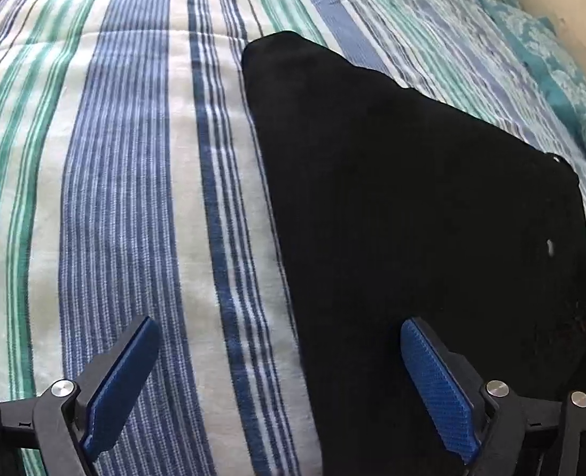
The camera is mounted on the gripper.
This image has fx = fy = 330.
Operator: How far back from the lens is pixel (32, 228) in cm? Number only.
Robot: 11.3
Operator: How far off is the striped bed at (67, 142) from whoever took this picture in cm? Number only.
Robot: 13.3
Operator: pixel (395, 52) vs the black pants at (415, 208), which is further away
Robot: pixel (395, 52)
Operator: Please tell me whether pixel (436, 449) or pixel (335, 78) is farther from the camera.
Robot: pixel (335, 78)
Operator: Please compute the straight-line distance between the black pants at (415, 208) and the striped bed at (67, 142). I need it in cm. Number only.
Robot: 17.4
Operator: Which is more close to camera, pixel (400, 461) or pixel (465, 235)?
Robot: pixel (400, 461)
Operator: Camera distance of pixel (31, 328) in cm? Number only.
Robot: 9.8
